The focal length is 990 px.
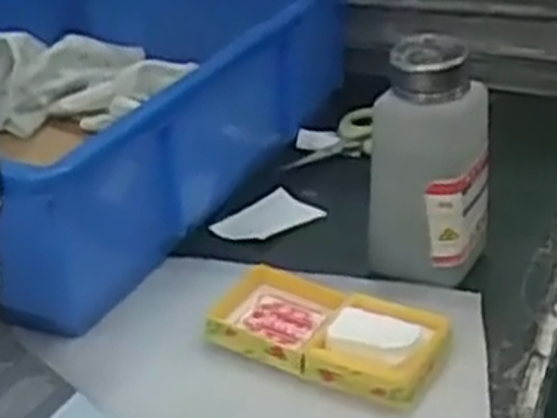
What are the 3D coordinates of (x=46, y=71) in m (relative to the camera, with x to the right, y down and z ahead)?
(-0.166, -0.099, 0.719)

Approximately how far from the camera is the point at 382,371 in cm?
44.0

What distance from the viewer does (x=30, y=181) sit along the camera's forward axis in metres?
0.437

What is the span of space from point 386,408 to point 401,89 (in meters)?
0.156

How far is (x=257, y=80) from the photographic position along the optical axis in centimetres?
62.6

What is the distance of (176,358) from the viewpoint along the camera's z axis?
1.566 ft

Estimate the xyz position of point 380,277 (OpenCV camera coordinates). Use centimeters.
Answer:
(5.5, 3.7, 53.2)

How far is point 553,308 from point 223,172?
25.0 centimetres

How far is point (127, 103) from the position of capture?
645mm

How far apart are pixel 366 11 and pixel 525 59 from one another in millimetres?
122

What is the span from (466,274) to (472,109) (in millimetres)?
89

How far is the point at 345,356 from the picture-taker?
0.447 m

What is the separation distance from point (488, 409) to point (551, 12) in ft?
1.205

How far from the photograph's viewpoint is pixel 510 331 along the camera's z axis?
48.9cm

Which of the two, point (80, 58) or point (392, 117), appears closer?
point (392, 117)

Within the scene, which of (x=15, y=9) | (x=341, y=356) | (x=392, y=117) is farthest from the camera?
(x=15, y=9)

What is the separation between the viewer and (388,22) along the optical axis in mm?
743

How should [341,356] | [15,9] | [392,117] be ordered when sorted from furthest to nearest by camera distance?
[15,9], [392,117], [341,356]

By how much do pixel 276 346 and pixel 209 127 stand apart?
20.7 centimetres

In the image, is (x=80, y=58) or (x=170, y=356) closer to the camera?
(x=170, y=356)

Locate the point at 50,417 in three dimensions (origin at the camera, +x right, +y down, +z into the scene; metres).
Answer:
(-0.097, 0.089, 0.420)

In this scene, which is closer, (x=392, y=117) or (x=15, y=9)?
(x=392, y=117)

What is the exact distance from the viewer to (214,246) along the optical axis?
569mm
